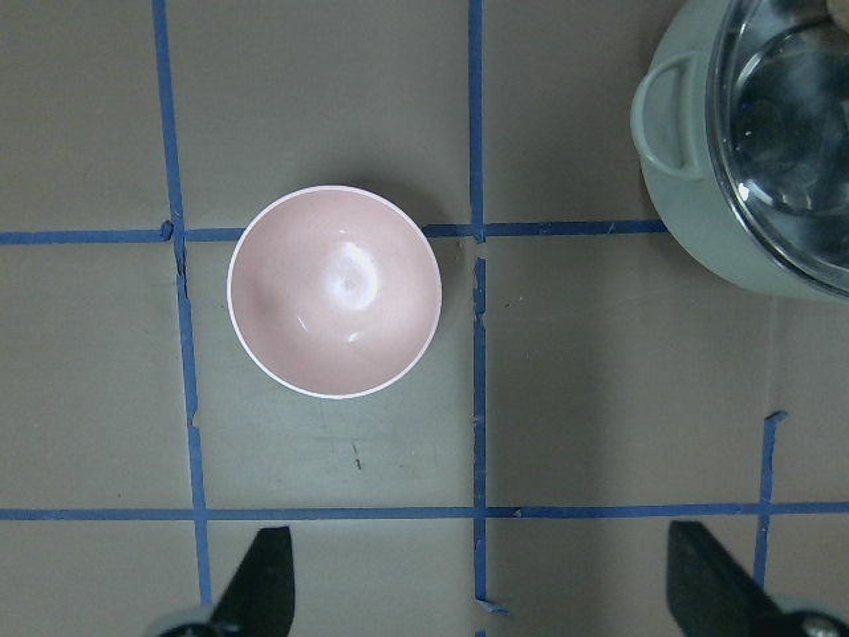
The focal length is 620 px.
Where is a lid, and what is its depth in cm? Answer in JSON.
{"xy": [779, 65], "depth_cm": 42.1}
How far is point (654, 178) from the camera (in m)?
0.432
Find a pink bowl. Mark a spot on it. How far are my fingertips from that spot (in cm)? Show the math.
Where the fingertips would meet: pixel (475, 541), depth ≈ 16.0 cm
Pink bowl: pixel (334, 285), depth ≈ 48.6 cm
Ahead = object depth - fingertip depth = 48.6 - 16.0 = 32.6 cm
Right of the fingertips ≈ -8.6 cm
Down from the fingertips ≈ -8.5 cm
Total distance = √(ahead² + right² + down²) = √(32.6² + (-8.6)² + (-8.5)²) = 34.8 cm
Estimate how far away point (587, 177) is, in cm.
47.8
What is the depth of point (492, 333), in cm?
50.0
